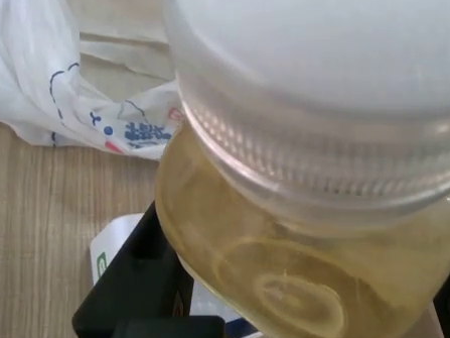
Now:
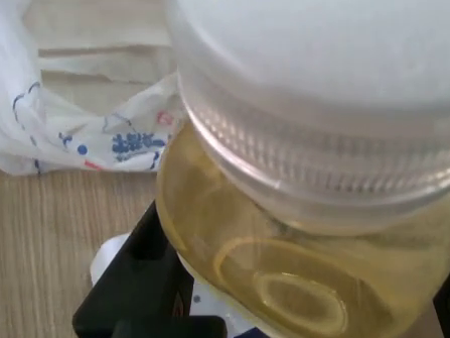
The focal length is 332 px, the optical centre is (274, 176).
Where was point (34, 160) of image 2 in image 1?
[52, 133]
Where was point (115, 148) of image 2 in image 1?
[127, 135]
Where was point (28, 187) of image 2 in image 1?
[42, 156]
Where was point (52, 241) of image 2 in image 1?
[58, 211]
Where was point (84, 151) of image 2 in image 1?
[109, 133]
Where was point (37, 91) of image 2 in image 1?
[76, 70]
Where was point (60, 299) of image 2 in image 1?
[59, 267]
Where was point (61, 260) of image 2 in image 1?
[64, 231]
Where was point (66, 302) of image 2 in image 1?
[64, 270]
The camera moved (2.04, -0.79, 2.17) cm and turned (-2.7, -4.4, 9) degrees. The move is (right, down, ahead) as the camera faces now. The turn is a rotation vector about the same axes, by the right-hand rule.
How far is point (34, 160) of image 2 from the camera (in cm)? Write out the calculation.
Match in image 1: (52, 133)
Lens distortion: small
Without the rotation = (52, 133) rotated by (2.7, 4.4, -9) degrees = (81, 151)
Parallax in x = 81 − 34 = 47 px
Pixels from centre = 81 − 274 = -193 px
Depth = (focal length × move right − pixels from centre × move ahead) / parallax = (332 × 2.04 − (-193) × 2.17) / 47 = (677.28 − (-418.81)) / 47 = 1096.09 / 47 = 23.3 cm
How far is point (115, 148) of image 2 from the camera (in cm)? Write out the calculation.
Match in image 1: (127, 135)
Lens distortion: small
Without the rotation = (127, 135) rotated by (2.7, 4.4, -9) degrees = (150, 142)
Parallax in x = 150 − 115 = 35 px
Pixels from centre = 150 − 274 = -124 px
Depth = (focal length × move right − pixels from centre × move ahead) / parallax = (332 × 2.04 − (-124) × 2.17) / 35 = (677.28 − (-269.08)) / 35 = 946.36 / 35 = 27.0 cm
